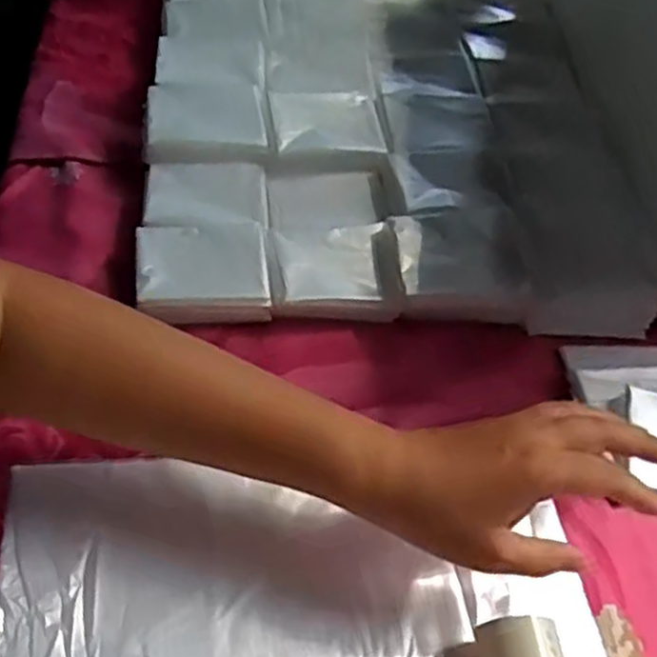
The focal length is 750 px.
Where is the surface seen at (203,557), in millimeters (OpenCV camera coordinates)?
(-67, 122, 388)

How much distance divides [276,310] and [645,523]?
9.83 inches

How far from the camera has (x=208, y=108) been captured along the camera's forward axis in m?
0.55

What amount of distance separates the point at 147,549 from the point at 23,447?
3.74 inches

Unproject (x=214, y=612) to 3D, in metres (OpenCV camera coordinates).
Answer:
(-0.059, 0.145, 0.371)

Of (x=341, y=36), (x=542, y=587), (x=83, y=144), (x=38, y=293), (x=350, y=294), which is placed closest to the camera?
(x=38, y=293)

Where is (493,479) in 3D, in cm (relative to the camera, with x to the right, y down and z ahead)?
(7.2, 6.8, 34.3)

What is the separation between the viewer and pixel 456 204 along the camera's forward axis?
0.53m

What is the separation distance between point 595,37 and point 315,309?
13.21 inches

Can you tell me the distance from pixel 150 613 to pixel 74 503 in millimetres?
72

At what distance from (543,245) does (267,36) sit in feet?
0.94

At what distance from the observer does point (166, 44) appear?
587 millimetres

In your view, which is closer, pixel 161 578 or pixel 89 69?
pixel 161 578

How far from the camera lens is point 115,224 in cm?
51.9

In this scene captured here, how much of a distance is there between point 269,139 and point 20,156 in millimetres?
193

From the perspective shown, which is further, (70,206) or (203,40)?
(203,40)

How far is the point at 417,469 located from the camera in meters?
0.34

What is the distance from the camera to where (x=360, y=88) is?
0.59m

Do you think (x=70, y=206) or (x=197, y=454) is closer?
(x=197, y=454)

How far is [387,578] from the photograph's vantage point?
400mm

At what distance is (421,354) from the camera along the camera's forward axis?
0.51m

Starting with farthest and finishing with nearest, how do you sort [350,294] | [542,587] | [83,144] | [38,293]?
[83,144] > [350,294] > [542,587] > [38,293]

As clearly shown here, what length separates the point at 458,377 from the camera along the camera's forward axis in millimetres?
504
